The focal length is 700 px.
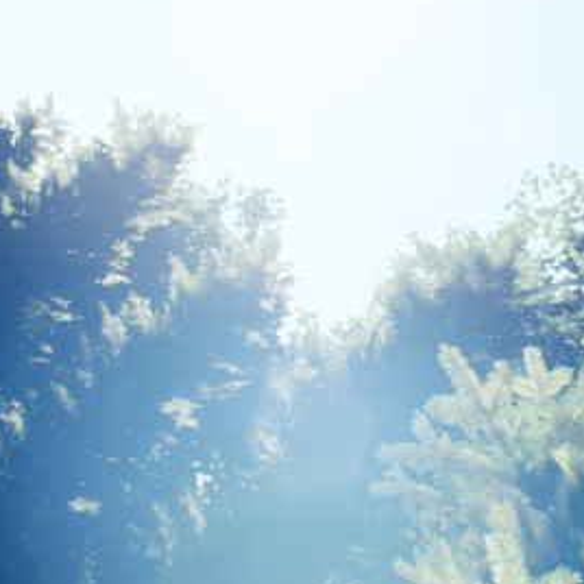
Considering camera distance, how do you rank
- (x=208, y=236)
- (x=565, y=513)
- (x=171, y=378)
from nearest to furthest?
1. (x=565, y=513)
2. (x=171, y=378)
3. (x=208, y=236)

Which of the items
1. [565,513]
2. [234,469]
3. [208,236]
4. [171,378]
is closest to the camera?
[565,513]

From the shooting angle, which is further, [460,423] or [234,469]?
[234,469]

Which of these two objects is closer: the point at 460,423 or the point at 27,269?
the point at 460,423

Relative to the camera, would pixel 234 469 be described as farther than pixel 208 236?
No

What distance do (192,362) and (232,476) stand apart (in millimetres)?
3145

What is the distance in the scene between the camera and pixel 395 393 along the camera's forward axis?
15.7 m

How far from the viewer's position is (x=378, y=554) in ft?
36.9

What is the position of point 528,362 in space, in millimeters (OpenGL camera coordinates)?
(2697, -820, -7836)

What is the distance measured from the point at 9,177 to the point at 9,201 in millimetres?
659

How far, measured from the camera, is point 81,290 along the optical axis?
1621 inches

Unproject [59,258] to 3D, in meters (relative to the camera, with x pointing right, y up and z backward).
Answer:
(-6.35, 0.89, -19.38)

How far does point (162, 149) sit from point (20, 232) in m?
5.02

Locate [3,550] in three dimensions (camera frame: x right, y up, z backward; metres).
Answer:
(-6.02, -5.43, -14.56)

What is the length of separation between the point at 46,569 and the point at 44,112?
1543 cm

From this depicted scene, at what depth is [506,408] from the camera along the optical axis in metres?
6.69

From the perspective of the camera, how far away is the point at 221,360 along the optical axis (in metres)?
17.6

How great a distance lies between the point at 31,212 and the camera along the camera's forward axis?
62.9ft

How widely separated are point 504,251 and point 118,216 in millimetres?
11045

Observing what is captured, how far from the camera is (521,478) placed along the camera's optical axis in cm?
575

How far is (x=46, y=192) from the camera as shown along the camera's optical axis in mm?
19989

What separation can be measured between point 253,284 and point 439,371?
505 centimetres

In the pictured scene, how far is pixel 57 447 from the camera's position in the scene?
1534 cm
